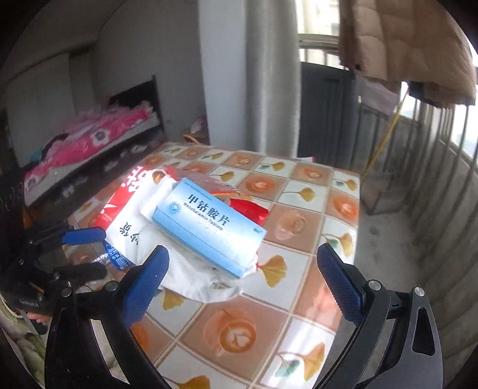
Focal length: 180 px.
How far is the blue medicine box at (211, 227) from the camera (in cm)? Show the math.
Physical span ≈ 6.5 cm
Edges: (195, 252), (227, 204)
Span in the image = √((227 − 195)² + (252 − 204)²) = 58 px
Distance = focal length × physical span / span in the image = 180 × 6.5 / 58 = 20.2 cm
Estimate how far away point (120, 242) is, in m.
0.187
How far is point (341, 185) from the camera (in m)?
0.367
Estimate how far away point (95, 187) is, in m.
1.346
